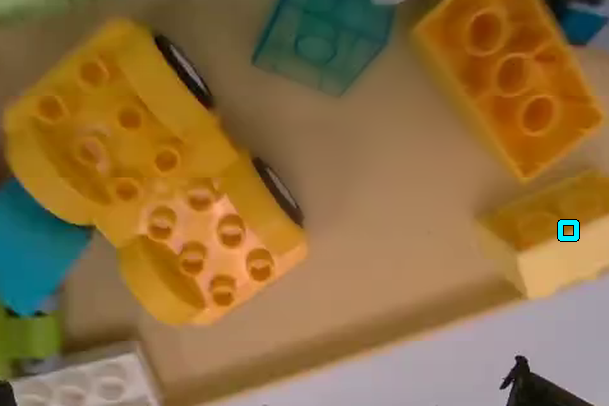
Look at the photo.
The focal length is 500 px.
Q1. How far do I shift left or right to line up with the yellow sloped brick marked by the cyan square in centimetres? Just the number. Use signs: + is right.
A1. +10.2

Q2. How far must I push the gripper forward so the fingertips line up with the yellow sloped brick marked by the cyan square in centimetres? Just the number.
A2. 7.7

